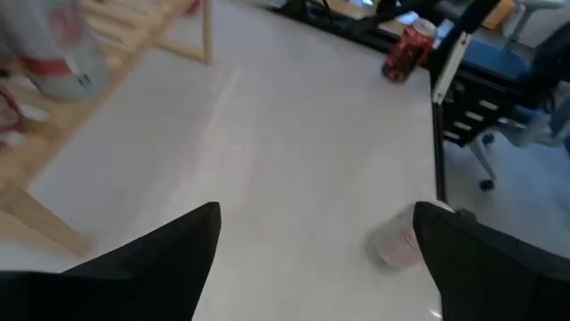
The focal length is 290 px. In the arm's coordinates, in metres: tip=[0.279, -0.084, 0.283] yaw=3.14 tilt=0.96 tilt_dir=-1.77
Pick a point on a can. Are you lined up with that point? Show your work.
Can: pixel (54, 47)
Going straight down, the gripper lands at: (234, 308)
Offset right in the picture ~ -0.164 m
Offset up in the picture ~ 0.138 m
Picture right, in the arm's axes = (cos(yaw), sin(yaw)) = (cos(3.14), sin(3.14)) = (-1.000, 0.002)
Picture up, in the arm's axes = (-sin(yaw), cos(yaw)) = (-0.002, -1.000)
Move = offset right * picture right + offset up * picture up = -0.164 * (-1.000, 0.002) + 0.138 * (-0.002, -1.000) = (0.164, -0.138) m
New position = tip + move = (0.279, -0.084) + (0.164, -0.138) = (0.443, -0.222) m
Distance to move = sqrt(0.164**2 + (-0.138)**2) = 0.214 m
Lined up (within 0.02 m)? 0.214 >= 0.02, so no
